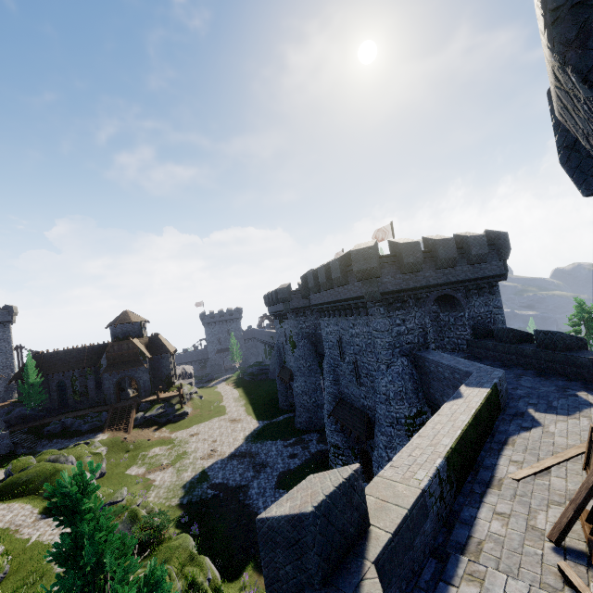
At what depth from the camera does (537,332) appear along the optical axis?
14031 mm

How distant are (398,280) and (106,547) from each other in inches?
645

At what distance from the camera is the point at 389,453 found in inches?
666

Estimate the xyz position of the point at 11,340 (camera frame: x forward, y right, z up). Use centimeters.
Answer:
(5512, -5297, -818)

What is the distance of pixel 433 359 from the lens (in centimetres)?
1566

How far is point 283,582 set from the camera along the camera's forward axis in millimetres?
4289

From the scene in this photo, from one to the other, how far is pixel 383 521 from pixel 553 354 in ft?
42.8

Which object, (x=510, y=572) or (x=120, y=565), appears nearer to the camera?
(x=510, y=572)

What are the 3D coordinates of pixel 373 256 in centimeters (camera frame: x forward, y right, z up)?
(1662, 434, 226)

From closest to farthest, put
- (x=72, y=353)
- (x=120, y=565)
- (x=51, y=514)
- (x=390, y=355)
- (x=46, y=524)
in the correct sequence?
1. (x=120, y=565)
2. (x=390, y=355)
3. (x=46, y=524)
4. (x=51, y=514)
5. (x=72, y=353)

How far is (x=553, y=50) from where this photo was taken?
7.02ft

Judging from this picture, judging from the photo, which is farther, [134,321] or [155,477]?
[134,321]

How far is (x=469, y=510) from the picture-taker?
6168 millimetres

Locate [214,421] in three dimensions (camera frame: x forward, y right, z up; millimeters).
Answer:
(41688, -11529, -17522)

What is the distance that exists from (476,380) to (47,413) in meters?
56.5

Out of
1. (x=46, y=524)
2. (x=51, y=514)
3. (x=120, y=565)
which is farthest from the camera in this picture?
(x=51, y=514)

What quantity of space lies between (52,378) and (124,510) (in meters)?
35.0

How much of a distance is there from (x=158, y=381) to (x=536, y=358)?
163 feet

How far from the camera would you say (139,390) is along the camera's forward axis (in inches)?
1770

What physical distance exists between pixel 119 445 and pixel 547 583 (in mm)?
41953

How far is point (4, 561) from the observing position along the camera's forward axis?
51.6 ft

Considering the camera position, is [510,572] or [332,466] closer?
[510,572]

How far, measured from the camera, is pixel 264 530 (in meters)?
4.52
